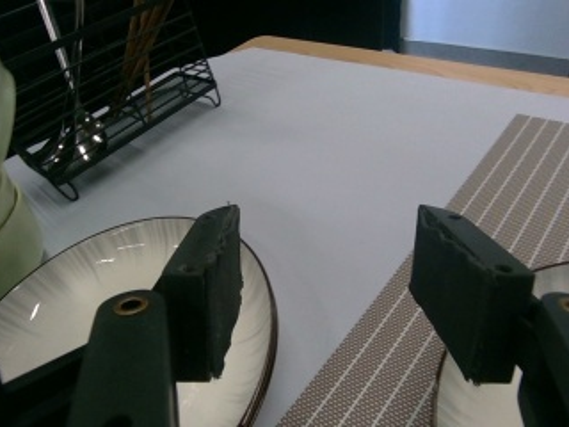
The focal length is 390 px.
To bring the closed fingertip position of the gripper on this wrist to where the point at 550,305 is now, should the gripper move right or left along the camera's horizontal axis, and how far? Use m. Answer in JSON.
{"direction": "right", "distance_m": 0.032}

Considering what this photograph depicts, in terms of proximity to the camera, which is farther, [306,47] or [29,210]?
[306,47]

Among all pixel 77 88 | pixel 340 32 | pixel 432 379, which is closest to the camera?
pixel 432 379

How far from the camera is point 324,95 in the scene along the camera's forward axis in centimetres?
43.1

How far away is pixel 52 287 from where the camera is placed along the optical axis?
0.834 ft

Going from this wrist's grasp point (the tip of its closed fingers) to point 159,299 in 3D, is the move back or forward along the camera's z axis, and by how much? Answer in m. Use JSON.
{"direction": "back", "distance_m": 0.041}

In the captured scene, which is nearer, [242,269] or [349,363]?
[349,363]

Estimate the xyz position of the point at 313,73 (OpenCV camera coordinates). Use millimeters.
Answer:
(37, -173, 477)

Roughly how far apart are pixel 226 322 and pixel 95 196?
1.104ft

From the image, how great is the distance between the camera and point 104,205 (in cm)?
35.9

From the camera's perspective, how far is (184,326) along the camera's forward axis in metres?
0.07

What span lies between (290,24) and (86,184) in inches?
52.20

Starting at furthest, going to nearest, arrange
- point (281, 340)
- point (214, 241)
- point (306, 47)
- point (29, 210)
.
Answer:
point (306, 47), point (29, 210), point (281, 340), point (214, 241)

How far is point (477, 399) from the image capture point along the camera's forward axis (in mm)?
164

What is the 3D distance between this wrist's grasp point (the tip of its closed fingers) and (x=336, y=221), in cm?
17.6

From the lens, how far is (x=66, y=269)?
258mm

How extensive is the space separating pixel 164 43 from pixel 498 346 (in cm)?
38.9

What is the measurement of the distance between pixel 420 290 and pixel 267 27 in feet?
5.04

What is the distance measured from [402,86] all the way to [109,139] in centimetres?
30.5

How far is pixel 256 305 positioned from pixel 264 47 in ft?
1.70

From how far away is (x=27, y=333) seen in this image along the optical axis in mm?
241

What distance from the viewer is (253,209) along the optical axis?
0.31 metres

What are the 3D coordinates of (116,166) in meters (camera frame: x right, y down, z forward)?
(-0.175, -0.049, 0.408)

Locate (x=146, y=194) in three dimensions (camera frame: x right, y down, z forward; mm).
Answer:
(-126, -17, 358)

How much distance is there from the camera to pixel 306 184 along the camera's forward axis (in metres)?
0.32

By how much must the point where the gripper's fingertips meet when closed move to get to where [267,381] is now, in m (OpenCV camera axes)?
(-0.019, 0.069, 0.060)

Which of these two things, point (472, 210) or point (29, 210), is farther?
point (29, 210)
